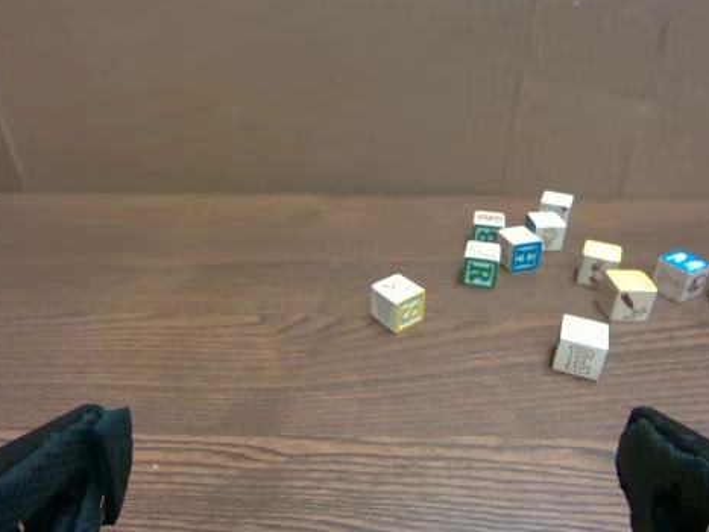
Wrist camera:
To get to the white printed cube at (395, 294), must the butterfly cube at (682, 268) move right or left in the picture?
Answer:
left
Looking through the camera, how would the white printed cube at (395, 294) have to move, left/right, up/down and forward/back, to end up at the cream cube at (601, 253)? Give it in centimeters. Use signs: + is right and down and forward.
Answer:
[18.6, -3.2, 5.2]
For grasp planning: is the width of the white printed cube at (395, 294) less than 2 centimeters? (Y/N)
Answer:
N
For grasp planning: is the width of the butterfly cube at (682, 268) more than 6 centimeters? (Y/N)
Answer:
N
